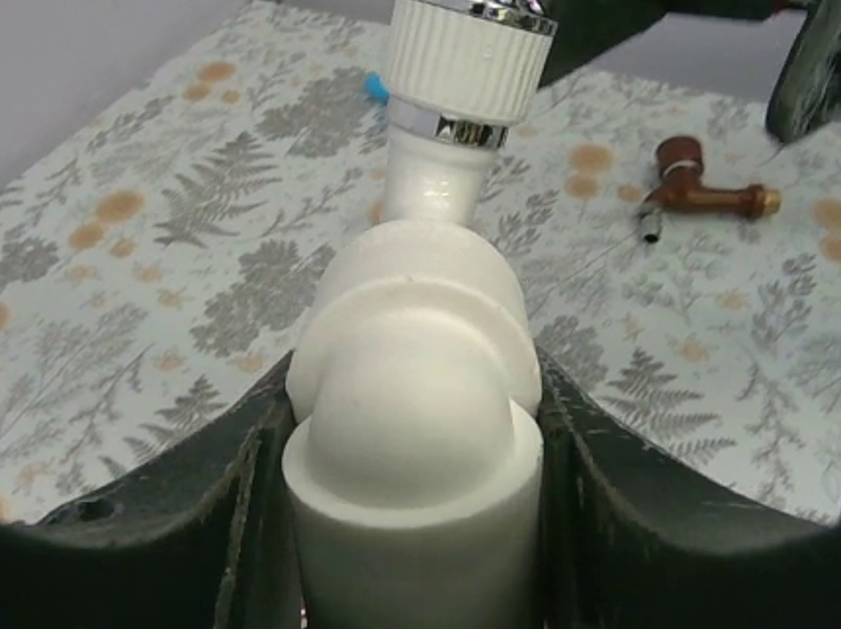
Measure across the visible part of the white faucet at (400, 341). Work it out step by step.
Actual span: about 3.4 cm
Endpoints: (300, 339), (533, 345)
Span in the image = sqrt((533 - 300)^2 + (345 - 339)^2) = 233 px
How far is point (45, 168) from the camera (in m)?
0.701
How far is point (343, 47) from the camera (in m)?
0.823
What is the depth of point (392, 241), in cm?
12.0
